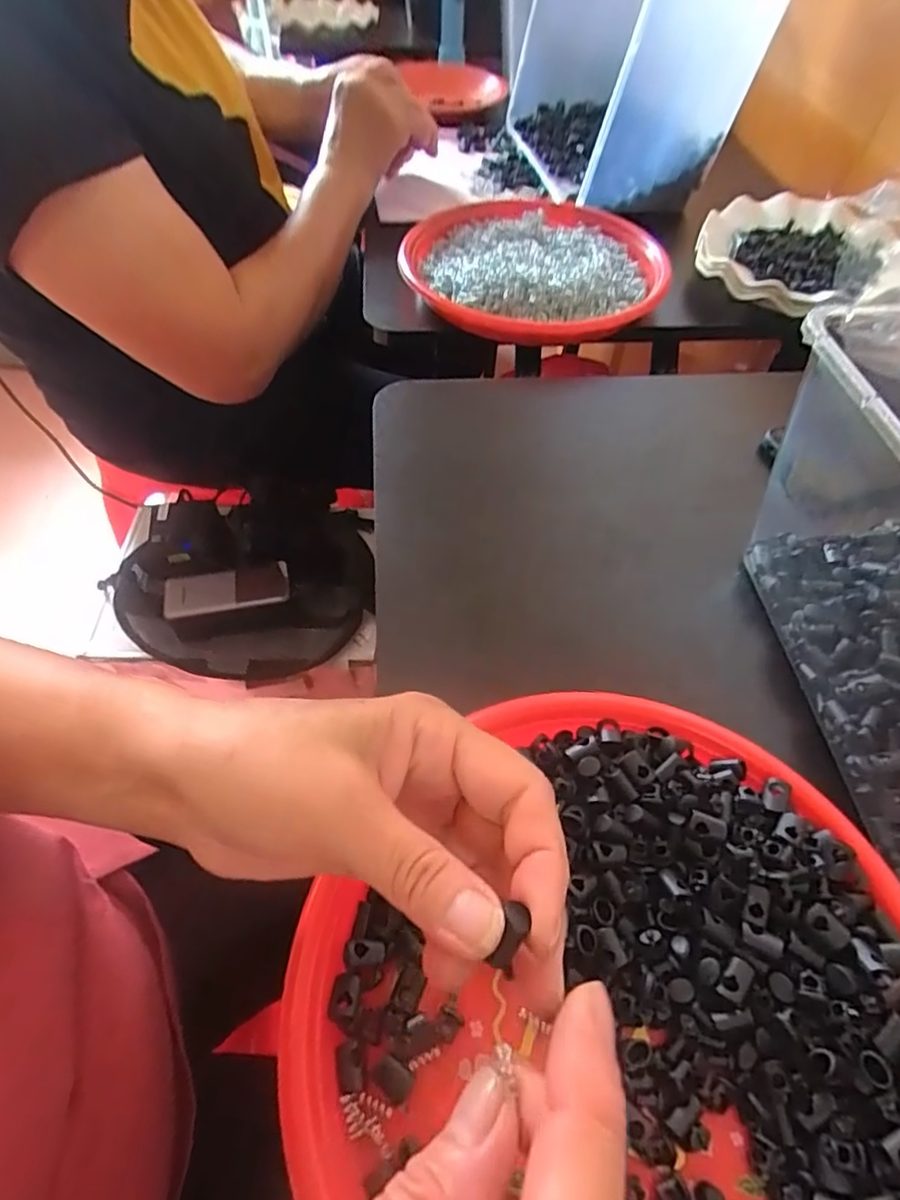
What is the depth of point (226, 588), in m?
0.663
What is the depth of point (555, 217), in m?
0.569
